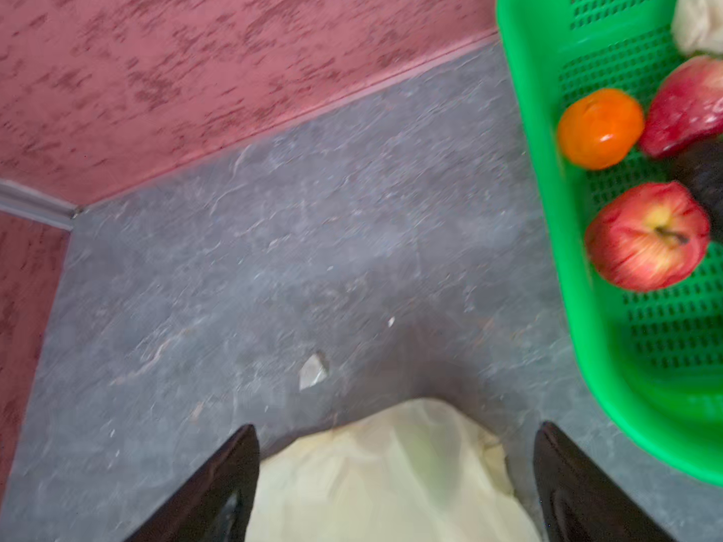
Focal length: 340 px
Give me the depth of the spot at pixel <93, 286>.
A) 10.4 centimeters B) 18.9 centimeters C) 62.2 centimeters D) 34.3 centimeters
C

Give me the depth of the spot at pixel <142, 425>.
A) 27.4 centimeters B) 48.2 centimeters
B

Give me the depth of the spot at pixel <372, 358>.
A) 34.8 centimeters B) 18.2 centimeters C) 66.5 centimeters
A

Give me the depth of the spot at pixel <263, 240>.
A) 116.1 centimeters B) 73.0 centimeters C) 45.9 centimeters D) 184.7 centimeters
C

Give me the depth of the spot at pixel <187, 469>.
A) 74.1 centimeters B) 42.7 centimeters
B

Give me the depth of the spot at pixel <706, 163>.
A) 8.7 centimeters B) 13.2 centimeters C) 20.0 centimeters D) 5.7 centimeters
C

